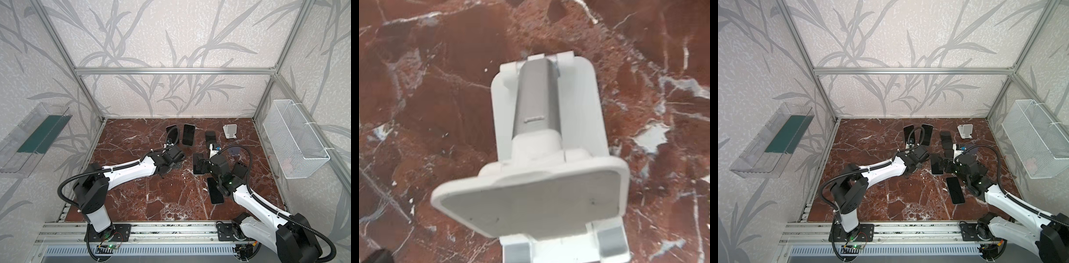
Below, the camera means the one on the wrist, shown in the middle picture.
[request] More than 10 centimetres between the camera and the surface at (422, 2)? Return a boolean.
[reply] True
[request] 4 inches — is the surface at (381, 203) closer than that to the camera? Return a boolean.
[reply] False
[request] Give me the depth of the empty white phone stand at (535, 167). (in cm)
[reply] Around 10.3 centimetres.
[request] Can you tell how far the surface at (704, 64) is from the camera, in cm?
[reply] 19.3 centimetres from the camera.
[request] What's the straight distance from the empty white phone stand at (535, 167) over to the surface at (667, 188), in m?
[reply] 0.118 metres
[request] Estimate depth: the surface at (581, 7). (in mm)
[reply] Somewhere near 211 millimetres.
